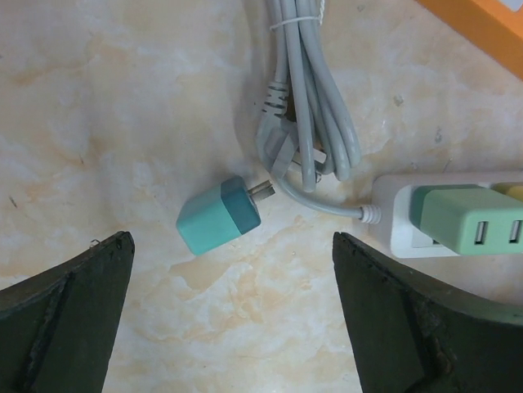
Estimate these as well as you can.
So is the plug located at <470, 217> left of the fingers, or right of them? Right
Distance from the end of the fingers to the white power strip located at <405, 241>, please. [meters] Around 0.130 metres
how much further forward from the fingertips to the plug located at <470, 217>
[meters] Around 0.020 metres
